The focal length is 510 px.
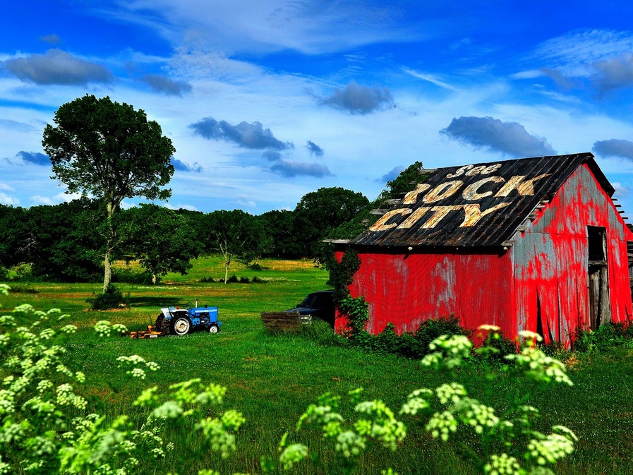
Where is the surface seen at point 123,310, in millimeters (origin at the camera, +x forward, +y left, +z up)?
(31868, 11935, -4553)

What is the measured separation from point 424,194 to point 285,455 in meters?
19.6

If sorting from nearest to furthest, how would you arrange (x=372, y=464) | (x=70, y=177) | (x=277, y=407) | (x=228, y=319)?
(x=372, y=464)
(x=277, y=407)
(x=228, y=319)
(x=70, y=177)

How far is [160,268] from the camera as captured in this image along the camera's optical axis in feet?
108

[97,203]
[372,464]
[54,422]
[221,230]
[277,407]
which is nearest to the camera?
[54,422]

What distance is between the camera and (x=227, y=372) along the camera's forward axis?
1470 cm

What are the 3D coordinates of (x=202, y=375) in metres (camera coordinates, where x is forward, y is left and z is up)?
(14.42, 3.19, -3.87)

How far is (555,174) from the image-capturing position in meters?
18.8

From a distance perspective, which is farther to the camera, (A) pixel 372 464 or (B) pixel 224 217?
(B) pixel 224 217

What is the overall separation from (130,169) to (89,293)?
14.8 metres

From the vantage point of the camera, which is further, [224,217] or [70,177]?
[224,217]

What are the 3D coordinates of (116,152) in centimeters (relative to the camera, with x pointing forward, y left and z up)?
(3657, 1424, 602)

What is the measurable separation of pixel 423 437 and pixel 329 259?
11.8m

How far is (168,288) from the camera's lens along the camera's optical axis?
2165 inches

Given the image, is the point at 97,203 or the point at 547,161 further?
the point at 97,203

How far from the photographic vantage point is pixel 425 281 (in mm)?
17780

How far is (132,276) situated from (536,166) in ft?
182

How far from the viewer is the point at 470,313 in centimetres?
1671

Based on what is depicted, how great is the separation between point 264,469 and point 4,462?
2903 mm

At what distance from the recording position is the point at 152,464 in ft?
24.0

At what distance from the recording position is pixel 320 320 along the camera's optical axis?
20781 mm

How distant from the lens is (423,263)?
17.9 m

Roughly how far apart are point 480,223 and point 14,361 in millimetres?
15296
